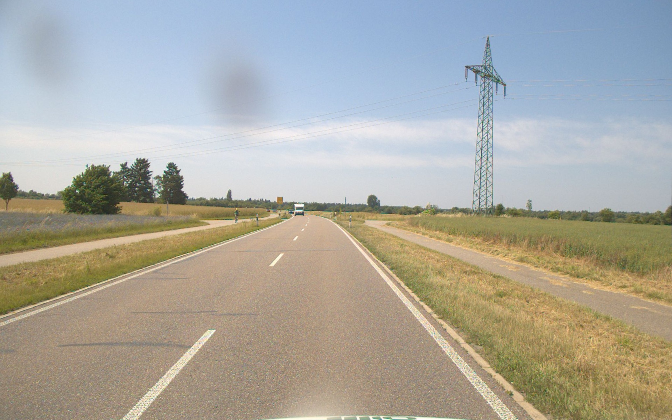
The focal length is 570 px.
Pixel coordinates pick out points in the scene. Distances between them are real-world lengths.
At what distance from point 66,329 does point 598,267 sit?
14.7 meters

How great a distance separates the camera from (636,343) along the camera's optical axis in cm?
665

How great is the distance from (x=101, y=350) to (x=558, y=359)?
4675mm

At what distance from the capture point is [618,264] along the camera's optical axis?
56.3ft

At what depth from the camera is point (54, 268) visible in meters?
14.2

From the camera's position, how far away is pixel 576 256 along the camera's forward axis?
20.3 m

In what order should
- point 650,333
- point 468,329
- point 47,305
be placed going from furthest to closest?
point 47,305 > point 650,333 > point 468,329

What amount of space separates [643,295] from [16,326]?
39.4 ft

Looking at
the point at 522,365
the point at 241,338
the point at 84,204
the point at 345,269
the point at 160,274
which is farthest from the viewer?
the point at 84,204

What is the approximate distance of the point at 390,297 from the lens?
978cm

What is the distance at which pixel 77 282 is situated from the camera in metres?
10.9

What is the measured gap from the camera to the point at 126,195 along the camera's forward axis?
74.4 m

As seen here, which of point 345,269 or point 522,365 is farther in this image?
point 345,269

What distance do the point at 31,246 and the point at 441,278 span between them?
55.5 ft

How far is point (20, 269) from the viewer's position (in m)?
14.2

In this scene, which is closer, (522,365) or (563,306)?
(522,365)

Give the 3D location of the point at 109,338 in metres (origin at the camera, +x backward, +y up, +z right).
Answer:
(-6.66, -1.48, -2.74)

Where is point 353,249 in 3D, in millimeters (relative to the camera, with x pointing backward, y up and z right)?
(-20963, -1502, 453)

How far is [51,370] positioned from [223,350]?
1650 millimetres

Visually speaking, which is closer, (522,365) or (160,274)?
(522,365)

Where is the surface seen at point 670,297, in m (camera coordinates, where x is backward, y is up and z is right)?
(-11.81, -1.81, 6.88)

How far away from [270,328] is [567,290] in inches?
333

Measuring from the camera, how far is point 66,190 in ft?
236
